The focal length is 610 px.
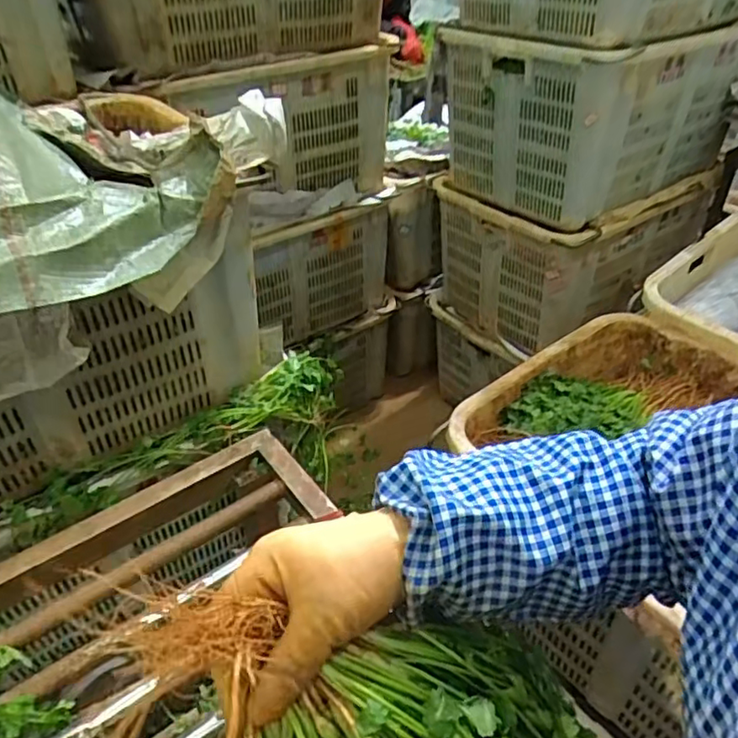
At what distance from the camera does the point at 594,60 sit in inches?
45.54

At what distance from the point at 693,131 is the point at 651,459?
1.40m

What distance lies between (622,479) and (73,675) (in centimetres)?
47.1

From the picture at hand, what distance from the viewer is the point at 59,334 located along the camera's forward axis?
25.39 inches

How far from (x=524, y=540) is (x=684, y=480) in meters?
0.10

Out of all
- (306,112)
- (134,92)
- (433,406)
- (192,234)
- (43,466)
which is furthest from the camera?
(433,406)

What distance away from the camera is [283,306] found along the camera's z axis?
1606 mm

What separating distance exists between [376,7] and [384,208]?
458mm

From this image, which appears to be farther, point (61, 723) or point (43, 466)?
point (43, 466)

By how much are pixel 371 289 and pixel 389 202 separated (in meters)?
0.28

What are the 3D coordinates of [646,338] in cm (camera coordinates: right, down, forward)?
(47.9, -5.3, 105.3)

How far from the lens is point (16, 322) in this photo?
612 millimetres

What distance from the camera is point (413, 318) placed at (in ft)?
6.55

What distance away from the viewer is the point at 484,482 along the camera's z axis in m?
0.36

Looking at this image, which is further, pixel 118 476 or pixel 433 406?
pixel 433 406

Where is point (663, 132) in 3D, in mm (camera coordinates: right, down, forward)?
(660, -529, 1378)

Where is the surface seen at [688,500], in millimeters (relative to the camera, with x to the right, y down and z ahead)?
(179, 74, 339)

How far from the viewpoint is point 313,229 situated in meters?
1.52

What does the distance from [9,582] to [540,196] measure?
1.25 metres

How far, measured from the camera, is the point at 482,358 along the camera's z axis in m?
1.74

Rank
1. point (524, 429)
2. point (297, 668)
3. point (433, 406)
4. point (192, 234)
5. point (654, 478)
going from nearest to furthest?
point (297, 668) < point (654, 478) < point (192, 234) < point (524, 429) < point (433, 406)

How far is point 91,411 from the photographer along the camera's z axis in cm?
77.9

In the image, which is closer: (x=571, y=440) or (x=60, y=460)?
(x=571, y=440)
